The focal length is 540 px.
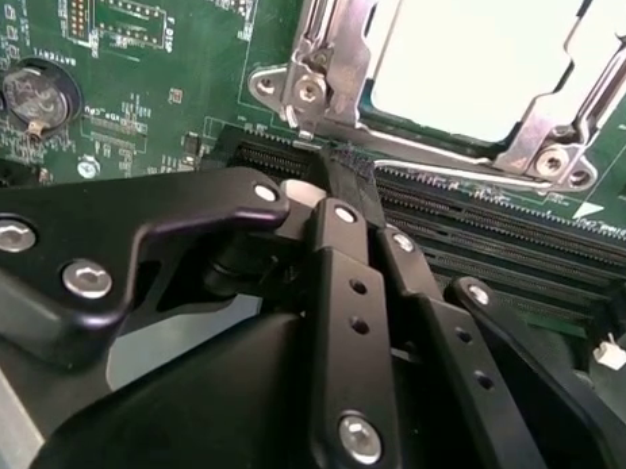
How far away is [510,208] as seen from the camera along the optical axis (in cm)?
16.5

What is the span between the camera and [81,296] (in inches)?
2.79

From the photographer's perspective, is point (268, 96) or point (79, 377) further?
point (268, 96)

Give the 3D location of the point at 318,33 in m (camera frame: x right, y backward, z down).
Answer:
(0.001, -0.131, -0.050)

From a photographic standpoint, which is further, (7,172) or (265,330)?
(7,172)

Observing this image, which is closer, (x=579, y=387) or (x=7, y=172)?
(x=579, y=387)

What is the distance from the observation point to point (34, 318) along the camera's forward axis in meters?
0.068

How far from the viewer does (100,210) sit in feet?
0.285

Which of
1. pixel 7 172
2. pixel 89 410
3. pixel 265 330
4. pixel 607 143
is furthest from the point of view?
pixel 7 172

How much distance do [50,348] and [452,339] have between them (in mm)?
64

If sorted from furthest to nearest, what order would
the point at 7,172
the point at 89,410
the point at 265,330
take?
1. the point at 7,172
2. the point at 265,330
3. the point at 89,410

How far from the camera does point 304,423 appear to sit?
2.65 inches

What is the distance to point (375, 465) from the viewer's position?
2.53 inches

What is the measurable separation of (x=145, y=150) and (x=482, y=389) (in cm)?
12.7

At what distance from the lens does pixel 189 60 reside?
147mm

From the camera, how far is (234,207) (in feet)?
0.347

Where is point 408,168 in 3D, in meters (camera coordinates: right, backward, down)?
(0.028, -0.159, -0.020)

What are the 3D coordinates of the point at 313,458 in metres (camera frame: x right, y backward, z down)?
(0.000, -0.063, 0.026)

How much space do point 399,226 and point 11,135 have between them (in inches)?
5.17

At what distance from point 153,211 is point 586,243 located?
0.441 feet

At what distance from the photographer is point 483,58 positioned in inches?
5.09

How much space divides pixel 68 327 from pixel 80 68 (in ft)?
0.365

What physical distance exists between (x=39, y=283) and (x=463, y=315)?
7.5 cm
